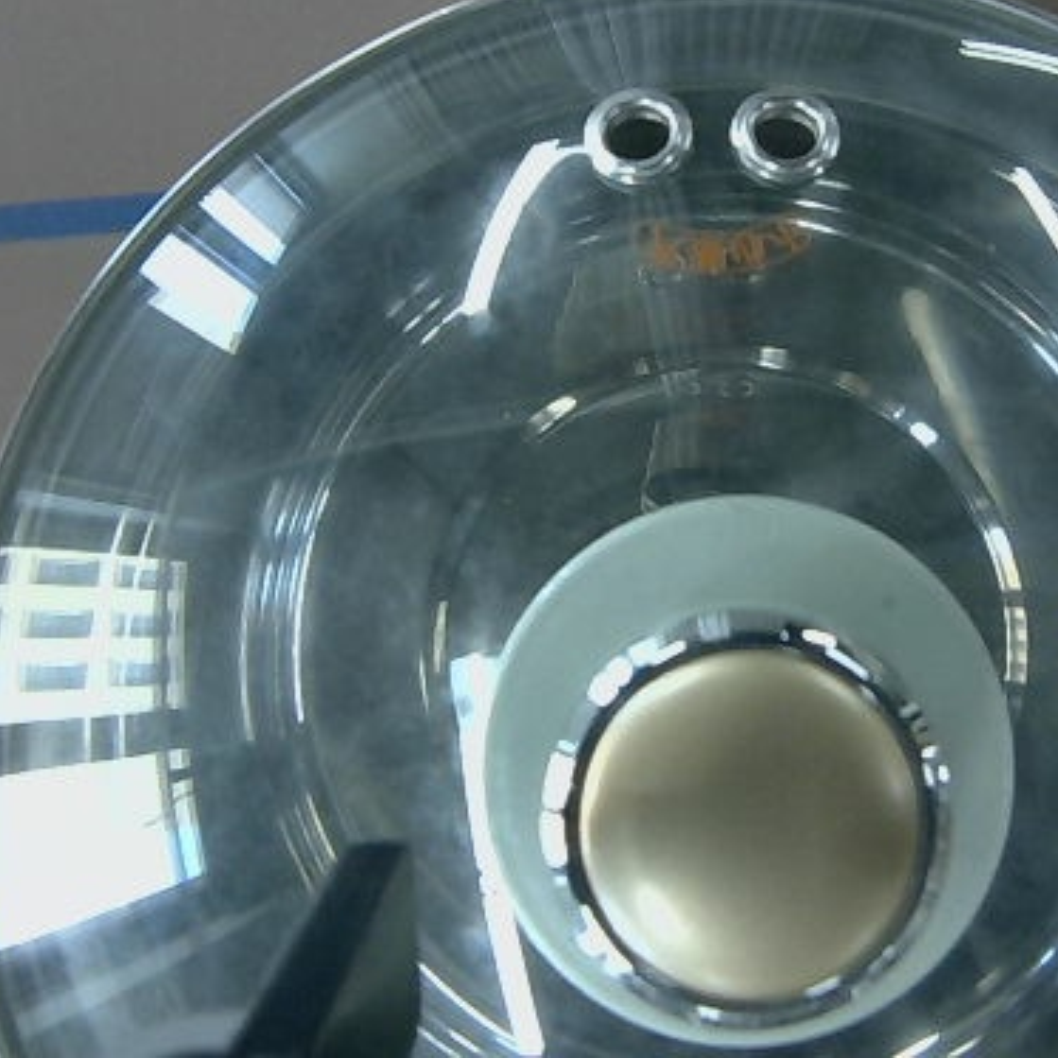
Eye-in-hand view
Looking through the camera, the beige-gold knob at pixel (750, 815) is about 14.0 centimeters away.
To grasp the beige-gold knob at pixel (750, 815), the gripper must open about 3.8 centimeters.
